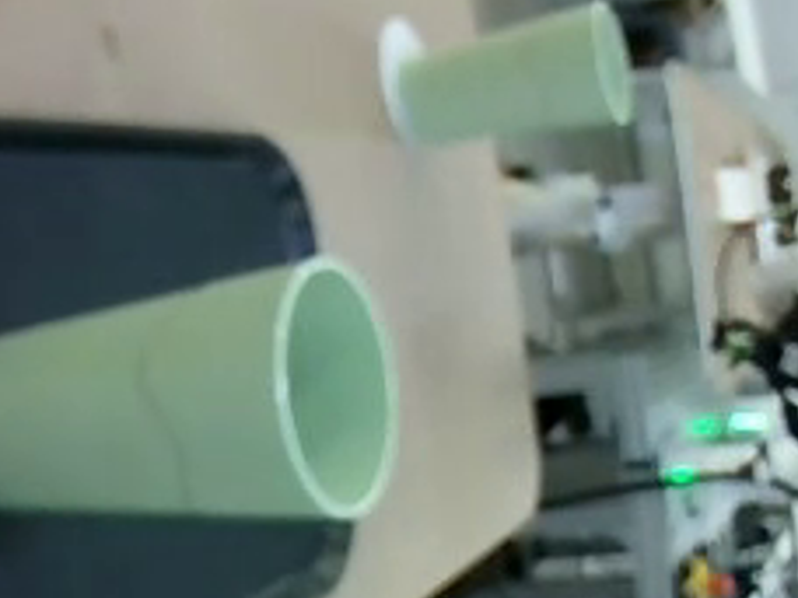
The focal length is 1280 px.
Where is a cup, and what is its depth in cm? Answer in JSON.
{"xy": [239, 396], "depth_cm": 38.9}
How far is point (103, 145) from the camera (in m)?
0.58
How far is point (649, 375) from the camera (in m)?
2.26
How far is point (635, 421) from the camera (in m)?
2.27
